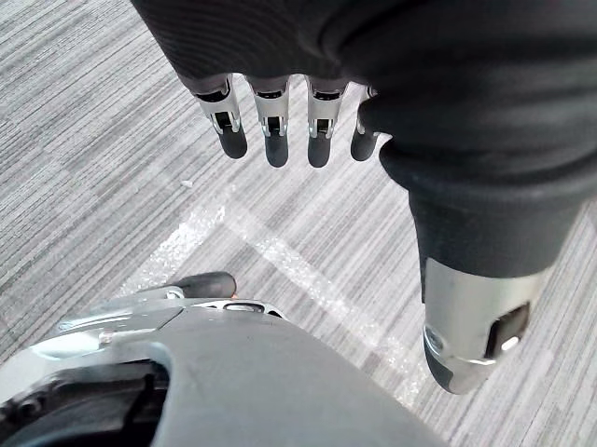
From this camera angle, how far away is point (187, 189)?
1.779 ft

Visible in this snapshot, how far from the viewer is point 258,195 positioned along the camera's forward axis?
1.894ft

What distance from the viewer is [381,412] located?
3.22 inches

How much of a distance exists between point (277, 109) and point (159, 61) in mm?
561

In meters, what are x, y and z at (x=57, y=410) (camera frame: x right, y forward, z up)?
(-0.096, 0.108, -0.069)

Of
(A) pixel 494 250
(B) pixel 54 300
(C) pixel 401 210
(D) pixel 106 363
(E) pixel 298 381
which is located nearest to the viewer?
(A) pixel 494 250

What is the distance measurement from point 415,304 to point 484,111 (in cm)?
67.5

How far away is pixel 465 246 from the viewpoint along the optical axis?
0.067 meters

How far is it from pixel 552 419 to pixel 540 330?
0.240 metres

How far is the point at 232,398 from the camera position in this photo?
0.082 metres

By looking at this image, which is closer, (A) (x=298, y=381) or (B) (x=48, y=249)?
(A) (x=298, y=381)

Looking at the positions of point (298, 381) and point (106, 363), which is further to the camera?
point (106, 363)

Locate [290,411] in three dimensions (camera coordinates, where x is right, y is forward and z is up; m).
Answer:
(-0.005, 0.079, -0.050)

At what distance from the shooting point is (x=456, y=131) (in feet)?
0.178

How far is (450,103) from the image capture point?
5.2 cm

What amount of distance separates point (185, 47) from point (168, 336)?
11.1cm

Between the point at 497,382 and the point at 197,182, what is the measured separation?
85.9 centimetres

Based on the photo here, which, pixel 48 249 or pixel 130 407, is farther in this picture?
pixel 48 249

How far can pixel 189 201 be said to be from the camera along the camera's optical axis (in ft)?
1.775

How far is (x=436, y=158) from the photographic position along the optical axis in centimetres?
6.1

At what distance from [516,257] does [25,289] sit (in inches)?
25.93

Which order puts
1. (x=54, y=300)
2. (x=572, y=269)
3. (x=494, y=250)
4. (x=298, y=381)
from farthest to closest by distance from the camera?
(x=572, y=269) → (x=54, y=300) → (x=298, y=381) → (x=494, y=250)

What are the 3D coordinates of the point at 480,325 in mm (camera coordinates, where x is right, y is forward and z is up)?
(49, 79, -26)
